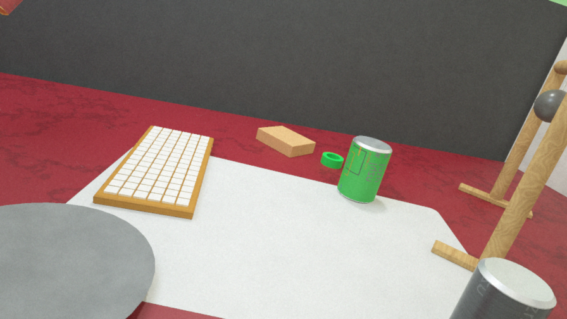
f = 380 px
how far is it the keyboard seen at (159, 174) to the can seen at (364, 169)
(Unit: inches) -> 13.7
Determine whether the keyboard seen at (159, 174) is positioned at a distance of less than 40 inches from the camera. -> yes
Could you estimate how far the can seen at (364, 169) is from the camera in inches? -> 26.6
